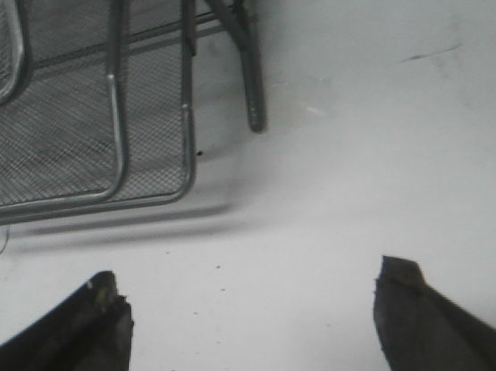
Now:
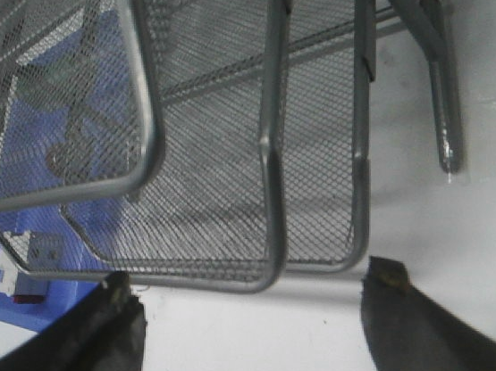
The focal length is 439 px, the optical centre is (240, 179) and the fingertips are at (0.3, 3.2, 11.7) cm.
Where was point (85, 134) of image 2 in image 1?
out of view
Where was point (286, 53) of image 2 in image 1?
[126, 30]
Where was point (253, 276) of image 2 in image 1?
[104, 188]
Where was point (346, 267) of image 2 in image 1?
[180, 195]
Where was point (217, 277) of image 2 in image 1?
[73, 194]
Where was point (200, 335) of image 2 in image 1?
[55, 286]
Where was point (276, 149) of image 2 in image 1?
[119, 81]
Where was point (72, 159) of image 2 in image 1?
out of view
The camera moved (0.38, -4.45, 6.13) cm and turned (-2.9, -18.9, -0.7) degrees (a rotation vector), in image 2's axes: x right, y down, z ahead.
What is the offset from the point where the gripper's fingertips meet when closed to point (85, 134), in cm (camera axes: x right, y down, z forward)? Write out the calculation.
In image 1: out of view, so can't triangulate
Estimated depth: about 16.1 cm
Right of the camera = (x - centre x) * depth / focal length = (85 - 240) * 16.1 / 439 = -5.7 cm
Down from the camera = (y - centre y) * depth / focal length = (134 - 179) * 16.1 / 439 = -1.7 cm
From the fingertips = (right, down, depth) - fingertips = (-5.7, -1.7, 16.1) - (0.3, 3.2, 11.7) = (-6.0, -4.9, 4.4) cm
Between the fingers? no
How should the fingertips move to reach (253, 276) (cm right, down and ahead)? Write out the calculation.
In image 1: (104, 188)
Lens distortion: small
With the camera's turn undone = (104, 188) rotated by (2.9, 18.9, 0.7) degrees = (253, 165)
Shift in y = 165 - 276 = -111 px
Pixels from centre = 165 - 179 = -14 px
Depth = (focal length * move down - pixels from centre * move ahead) / shift = (439 * (-4.45) - (-14) * 6.13) / (-111) = (-1953.55 - (-85.82)) / (-111) = -1867.73 / (-111) = 16.8 cm
Right of the camera = (x - centre x) * depth / focal length = (253 - 240) * 16.8 / 439 = 0.5 cm
Down from the camera = (y - centre y) * depth / focal length = (276 - 179) * 16.8 / 439 = 3.7 cm
From the fingertips = (right, down, depth) - fingertips = (0.5, 3.7, 16.8) - (0.3, 3.2, 11.7) = (0.2, 0.5, 5.1) cm
Between the fingers? no
